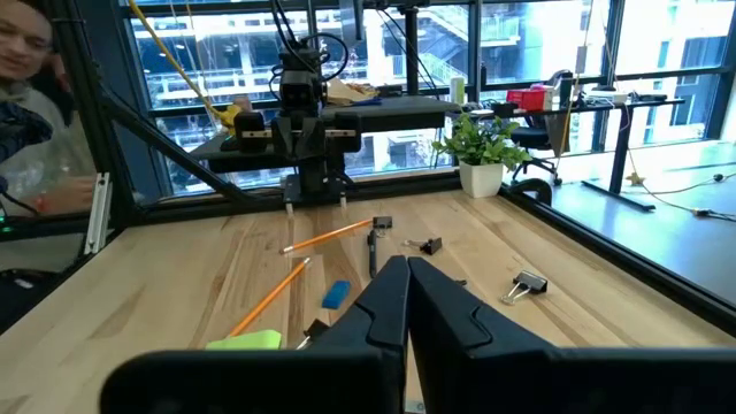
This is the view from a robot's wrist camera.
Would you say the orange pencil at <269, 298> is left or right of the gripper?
Left
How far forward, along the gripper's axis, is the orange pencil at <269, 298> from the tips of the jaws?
283 mm
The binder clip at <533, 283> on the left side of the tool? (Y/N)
N
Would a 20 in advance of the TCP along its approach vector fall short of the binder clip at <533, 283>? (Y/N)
N
